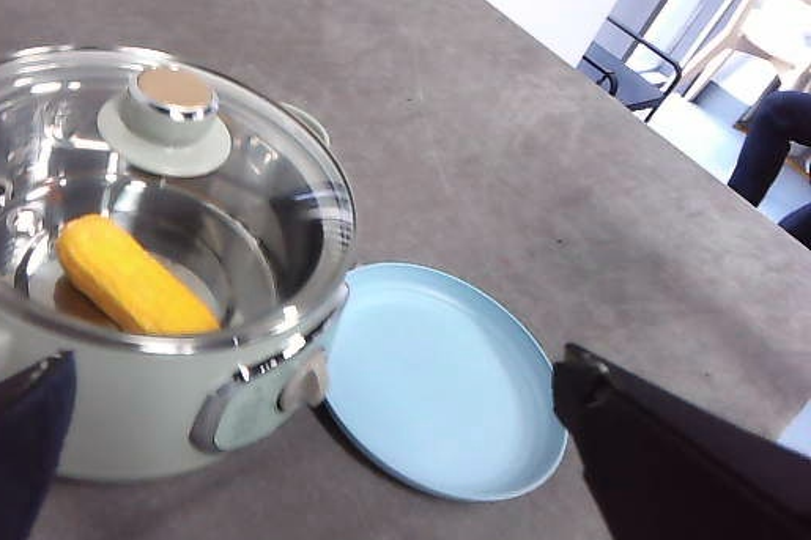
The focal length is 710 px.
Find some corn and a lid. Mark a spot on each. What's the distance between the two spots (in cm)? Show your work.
Corn: at (106, 263), depth ~ 41.3 cm
Lid: at (52, 134), depth ~ 42.8 cm
Gap in the image plane ~ 8.5 cm
Depth gap = 42.8 - 41.3 = 1.5 cm
Total distance = sqrt(gap in the image plane**2 + depth gap**2) = sqrt(8.5**2 + 1.5**2) = 8.6 cm
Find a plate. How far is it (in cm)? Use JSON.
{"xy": [441, 381], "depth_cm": 52.9}
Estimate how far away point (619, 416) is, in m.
0.110
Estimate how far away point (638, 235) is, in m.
0.774
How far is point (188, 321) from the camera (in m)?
0.397
